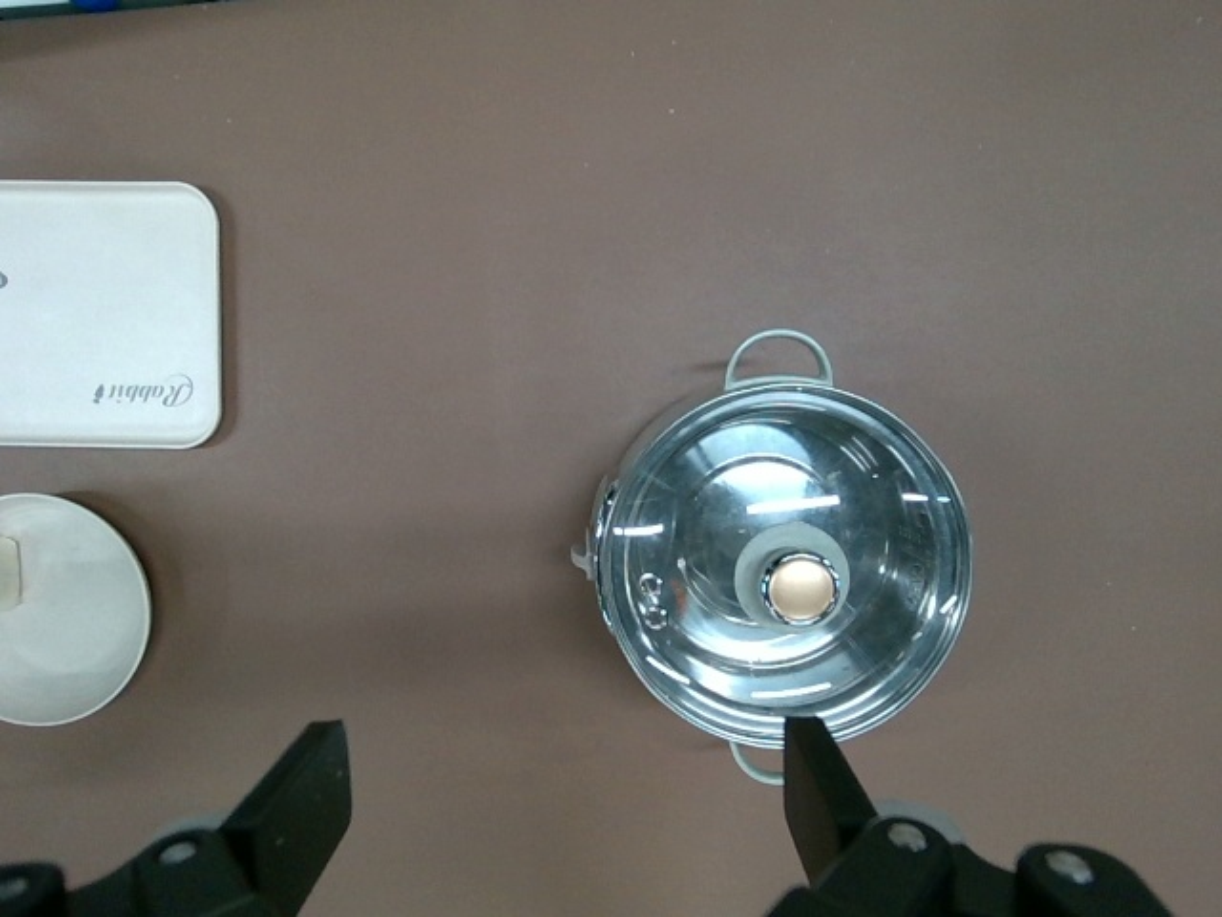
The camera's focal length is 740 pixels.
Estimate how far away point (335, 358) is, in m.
0.62
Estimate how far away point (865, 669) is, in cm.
52.5
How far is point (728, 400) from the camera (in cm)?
49.3
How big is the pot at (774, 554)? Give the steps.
True span ≈ 25.2 cm
Opposite edges: (649, 428), (915, 694)
Apparent span = sqrt((915 - 649)^2 + (694 - 428)^2) = 376 px
